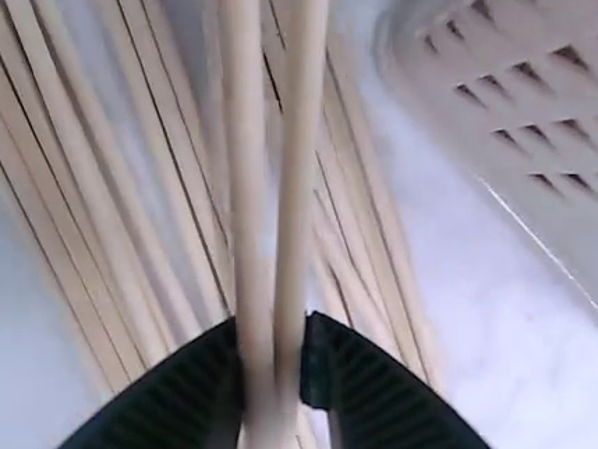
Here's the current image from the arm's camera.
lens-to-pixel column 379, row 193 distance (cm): 21.0
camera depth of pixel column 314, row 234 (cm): 20.8
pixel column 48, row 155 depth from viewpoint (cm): 18.9
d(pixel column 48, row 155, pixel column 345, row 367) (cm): 12.0
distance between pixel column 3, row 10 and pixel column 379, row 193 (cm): 12.6
